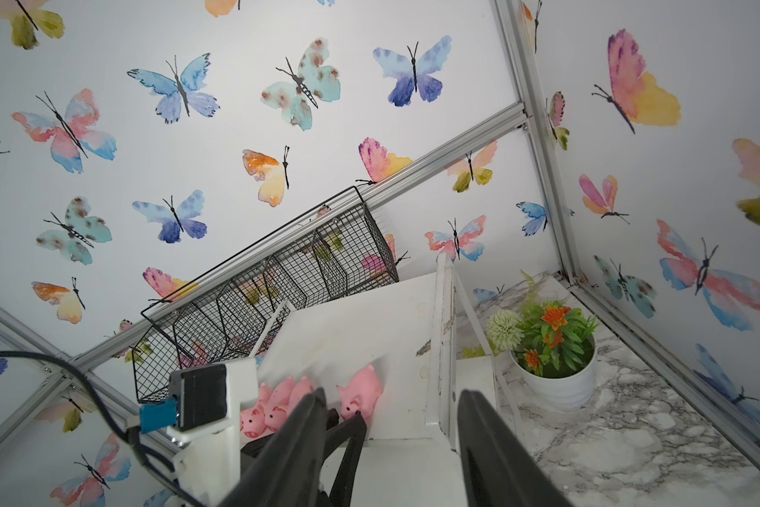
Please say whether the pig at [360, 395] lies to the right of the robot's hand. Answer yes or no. no
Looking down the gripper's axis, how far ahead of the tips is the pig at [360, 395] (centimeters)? about 12.3 centimeters
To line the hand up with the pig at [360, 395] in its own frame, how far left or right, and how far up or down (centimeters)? left: 2.4 centimeters / down: 15.2 centimeters
